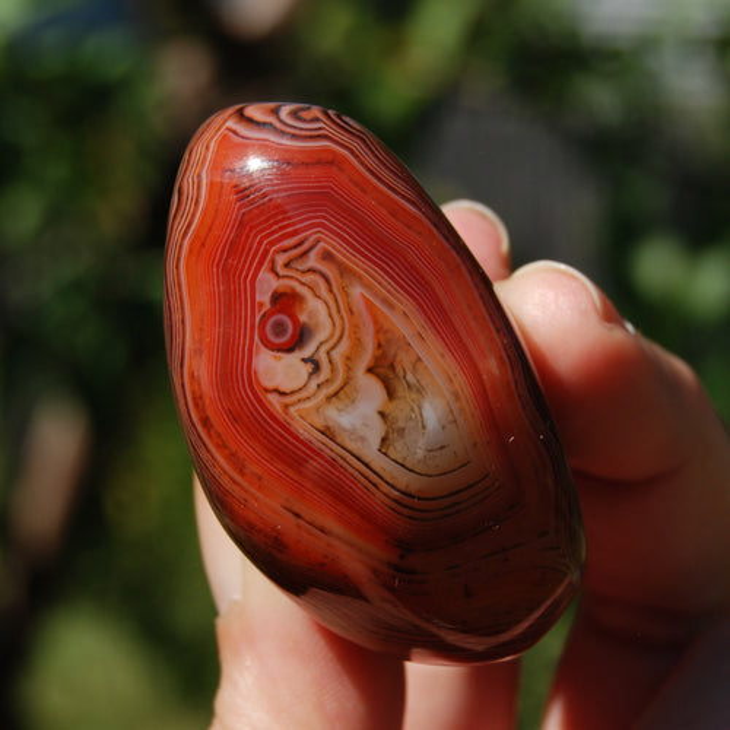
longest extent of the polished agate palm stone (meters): 0.063
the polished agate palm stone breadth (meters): 0.036
